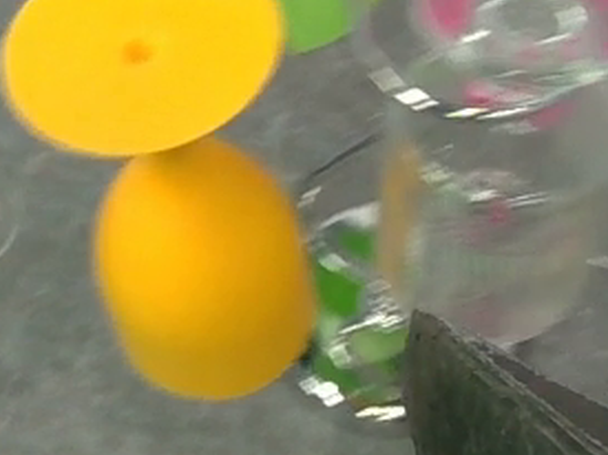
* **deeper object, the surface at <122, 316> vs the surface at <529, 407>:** the surface at <122, 316>
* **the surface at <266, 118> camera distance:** 67.2 centimeters
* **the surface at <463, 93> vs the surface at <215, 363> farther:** the surface at <215, 363>
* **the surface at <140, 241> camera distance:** 31.1 centimeters
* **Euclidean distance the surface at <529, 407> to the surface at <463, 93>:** 14.4 centimeters
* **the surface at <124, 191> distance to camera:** 31.4 centimeters
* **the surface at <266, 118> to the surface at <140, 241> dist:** 37.1 centimeters
